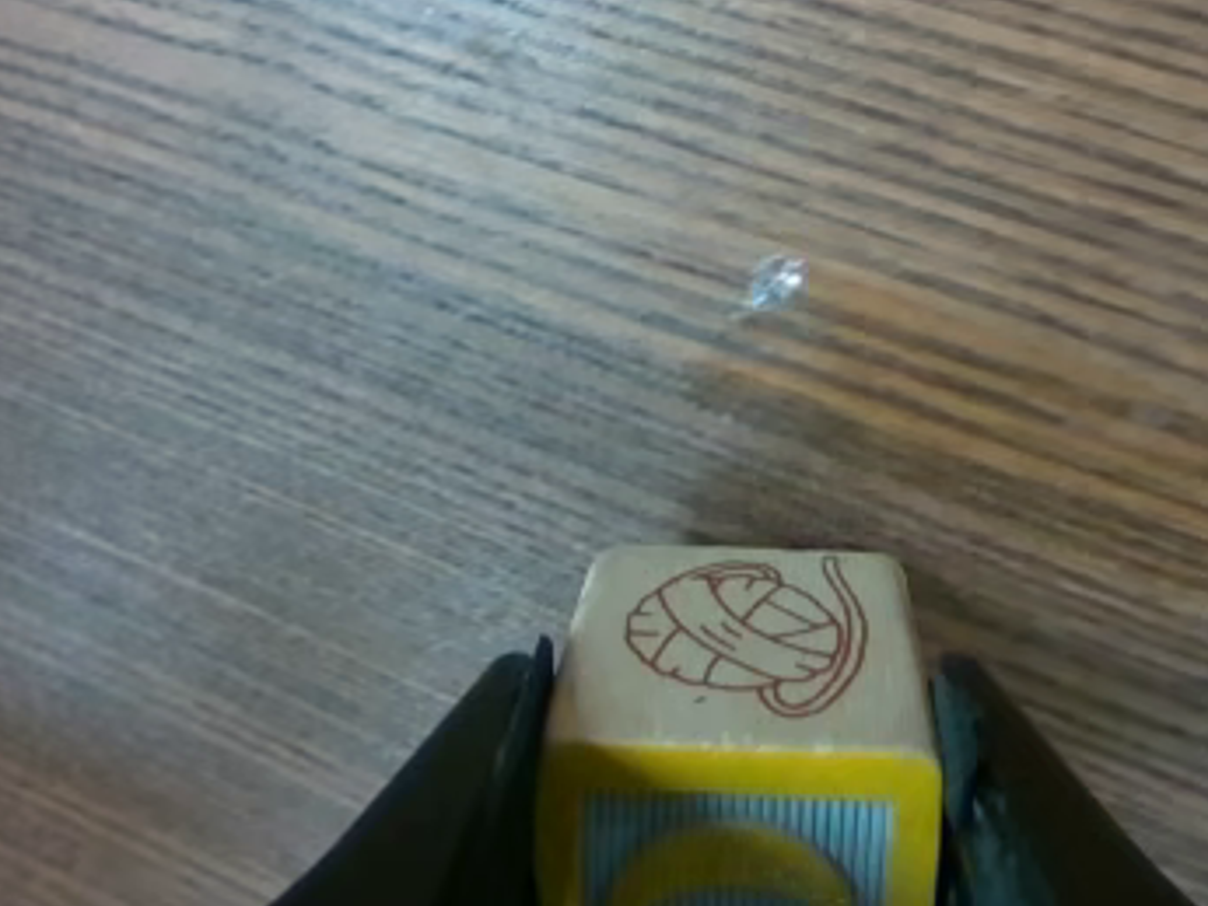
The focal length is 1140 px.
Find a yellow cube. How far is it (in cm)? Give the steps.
Location: (740, 750)
Edges: (547, 736), (933, 736)
Size in pixels = 933 - 547 = 386 px
Actual size ≈ 2.7 cm
Depth = focal length × actual size / size in pixels = 1140 × 2.7 / 386 = 8.0 cm
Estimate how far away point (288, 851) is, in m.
0.135
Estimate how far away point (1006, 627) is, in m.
0.109
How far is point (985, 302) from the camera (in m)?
0.106
